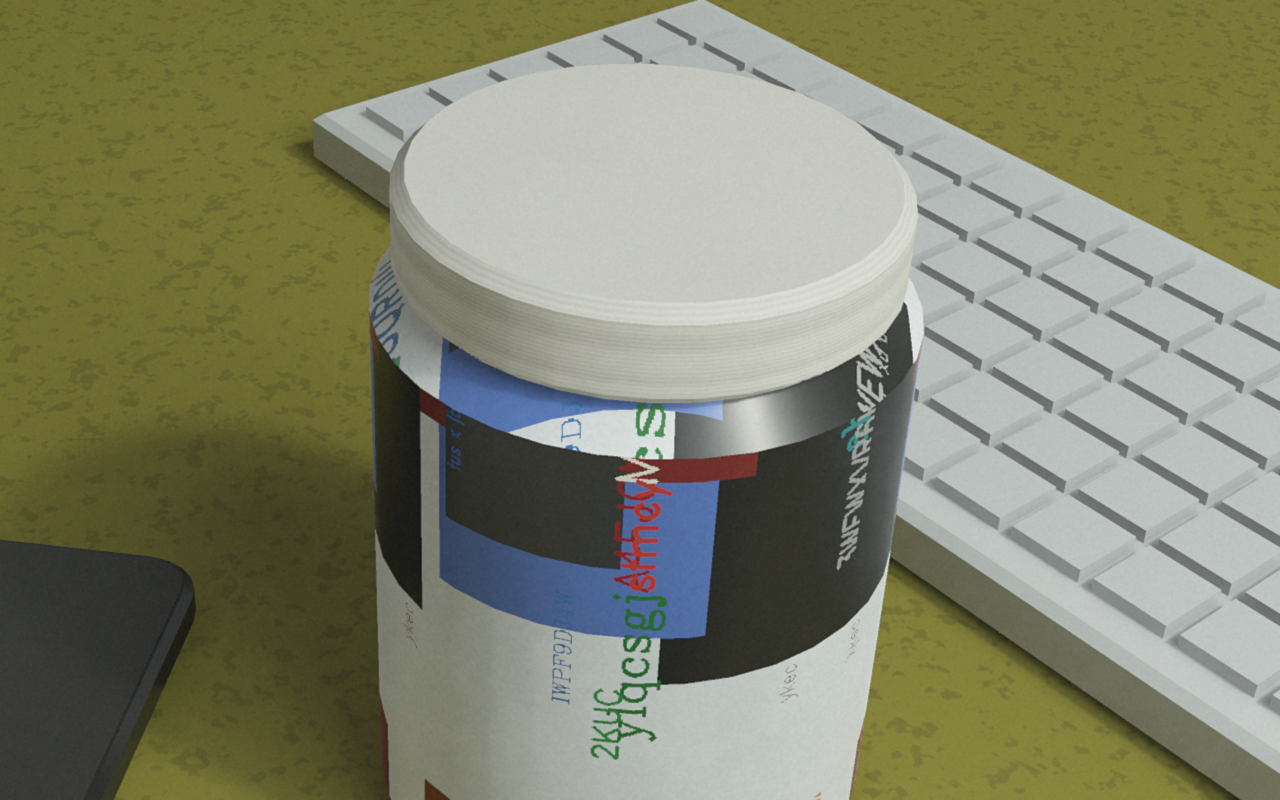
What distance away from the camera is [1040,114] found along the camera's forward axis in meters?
0.56

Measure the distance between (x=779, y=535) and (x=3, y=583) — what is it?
0.16m

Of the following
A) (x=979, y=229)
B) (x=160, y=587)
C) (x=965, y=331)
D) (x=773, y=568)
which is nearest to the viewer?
(x=773, y=568)

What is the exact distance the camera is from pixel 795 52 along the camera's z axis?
1.800 feet

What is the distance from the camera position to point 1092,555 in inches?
14.54

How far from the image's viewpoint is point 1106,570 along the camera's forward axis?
1.216 ft

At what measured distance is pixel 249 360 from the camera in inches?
17.24

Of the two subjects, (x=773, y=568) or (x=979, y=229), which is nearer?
(x=773, y=568)

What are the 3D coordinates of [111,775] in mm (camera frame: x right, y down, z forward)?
(-84, 60, 326)

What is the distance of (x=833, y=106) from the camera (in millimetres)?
516

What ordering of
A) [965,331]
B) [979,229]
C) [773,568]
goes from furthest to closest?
[979,229], [965,331], [773,568]

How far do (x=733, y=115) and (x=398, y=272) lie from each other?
0.06 meters

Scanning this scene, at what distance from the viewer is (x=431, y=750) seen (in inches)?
11.95

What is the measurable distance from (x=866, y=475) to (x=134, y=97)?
0.32 m

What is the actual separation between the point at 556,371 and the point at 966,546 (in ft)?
0.46

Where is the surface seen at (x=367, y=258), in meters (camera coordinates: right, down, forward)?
(-0.063, -0.033, 0.476)

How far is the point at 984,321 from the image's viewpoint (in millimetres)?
434

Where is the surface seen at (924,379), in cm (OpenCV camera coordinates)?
(5.8, -0.4, 41.4)

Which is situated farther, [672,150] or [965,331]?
[965,331]

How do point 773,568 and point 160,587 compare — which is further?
point 160,587

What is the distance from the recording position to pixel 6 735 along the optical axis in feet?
1.08

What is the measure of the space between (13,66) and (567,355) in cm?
34.5
